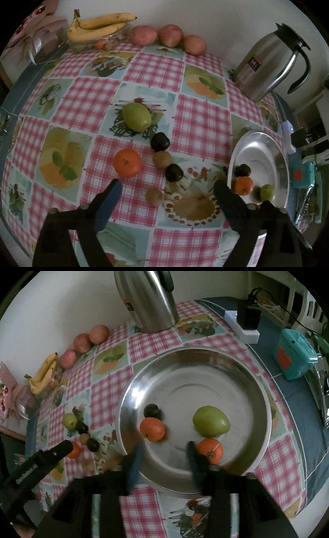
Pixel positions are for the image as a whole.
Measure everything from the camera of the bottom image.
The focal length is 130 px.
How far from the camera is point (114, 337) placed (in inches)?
13.23

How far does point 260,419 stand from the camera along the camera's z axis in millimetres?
139

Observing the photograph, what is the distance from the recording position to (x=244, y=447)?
0.146 m

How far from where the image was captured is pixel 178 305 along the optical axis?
319 millimetres

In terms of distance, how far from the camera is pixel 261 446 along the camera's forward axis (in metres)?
0.120

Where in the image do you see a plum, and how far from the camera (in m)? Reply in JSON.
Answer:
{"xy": [151, 410], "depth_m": 0.189}

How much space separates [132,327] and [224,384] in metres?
0.336

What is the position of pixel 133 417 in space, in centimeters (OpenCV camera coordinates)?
(-5.0, 0.8, 20.5)

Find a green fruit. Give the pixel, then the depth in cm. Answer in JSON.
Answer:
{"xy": [210, 421], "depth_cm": 14.8}

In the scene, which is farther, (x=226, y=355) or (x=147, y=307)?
(x=147, y=307)

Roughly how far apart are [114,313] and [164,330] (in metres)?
0.224

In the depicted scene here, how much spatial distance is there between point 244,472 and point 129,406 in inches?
7.70

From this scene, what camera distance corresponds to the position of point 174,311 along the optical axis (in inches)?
9.87

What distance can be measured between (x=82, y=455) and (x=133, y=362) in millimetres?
241

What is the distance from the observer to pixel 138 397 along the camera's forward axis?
214 millimetres

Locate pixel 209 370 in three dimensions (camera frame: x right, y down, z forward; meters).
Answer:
(0.080, -0.073, 0.200)

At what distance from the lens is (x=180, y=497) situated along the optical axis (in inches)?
5.02

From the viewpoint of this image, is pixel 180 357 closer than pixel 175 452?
No

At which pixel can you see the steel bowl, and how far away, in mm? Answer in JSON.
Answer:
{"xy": [206, 361], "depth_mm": 198}

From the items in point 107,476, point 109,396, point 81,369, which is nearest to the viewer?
point 107,476
